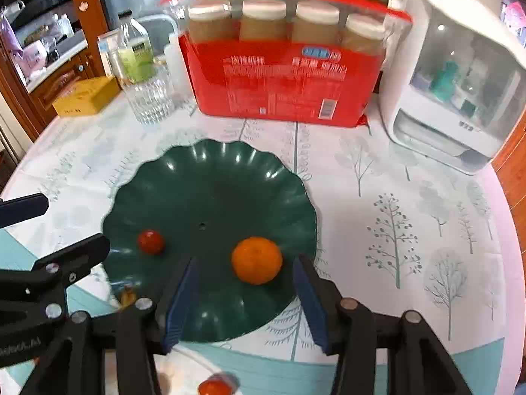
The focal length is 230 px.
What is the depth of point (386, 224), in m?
0.251
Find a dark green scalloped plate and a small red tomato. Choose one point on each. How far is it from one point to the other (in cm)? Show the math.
Dark green scalloped plate: pixel (214, 173), depth ~ 29.1 cm
Small red tomato: pixel (151, 242), depth ~ 22.4 cm
Gap in the image plane ~ 9.8 cm
Depth gap = 29.1 - 22.4 = 6.7 cm
Total distance = sqrt(gap in the image plane**2 + depth gap**2) = sqrt(9.8**2 + 6.7**2) = 11.9 cm
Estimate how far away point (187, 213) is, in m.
0.264
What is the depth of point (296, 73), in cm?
26.9
